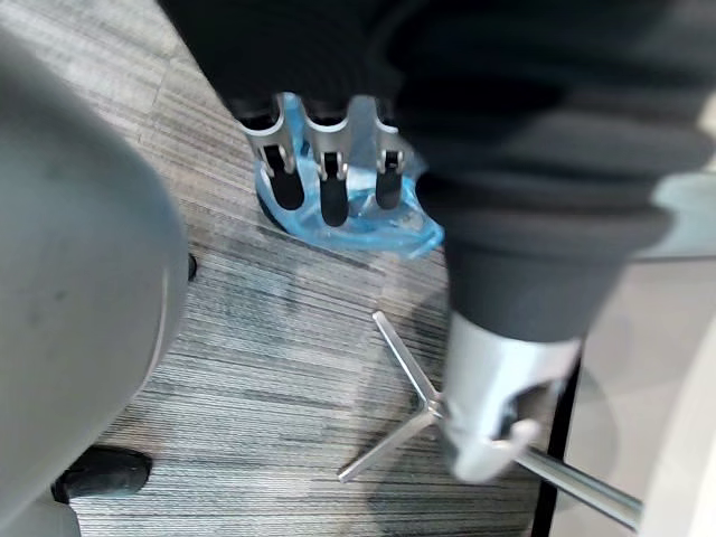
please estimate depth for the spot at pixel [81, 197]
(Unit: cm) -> 10.2 cm
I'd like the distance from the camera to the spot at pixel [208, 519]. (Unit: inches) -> 21.5 in
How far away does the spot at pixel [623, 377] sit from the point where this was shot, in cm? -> 80.4 cm
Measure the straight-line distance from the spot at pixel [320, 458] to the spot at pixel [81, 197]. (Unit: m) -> 0.644 m
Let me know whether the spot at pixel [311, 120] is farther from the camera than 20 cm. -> no
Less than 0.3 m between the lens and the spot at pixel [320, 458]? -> no
